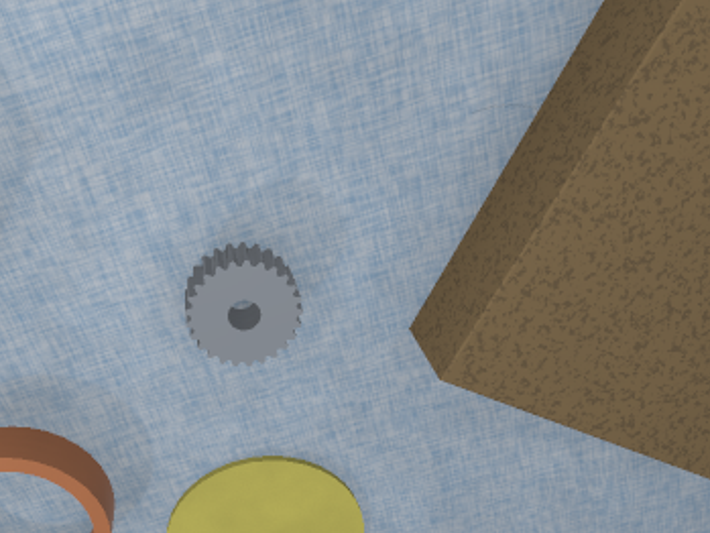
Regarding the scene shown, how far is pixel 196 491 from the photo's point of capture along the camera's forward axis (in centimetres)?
34.7

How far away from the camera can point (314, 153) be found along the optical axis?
30.2 cm

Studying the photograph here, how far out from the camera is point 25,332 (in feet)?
0.992

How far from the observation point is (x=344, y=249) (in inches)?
12.61

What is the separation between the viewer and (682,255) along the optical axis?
29.9cm
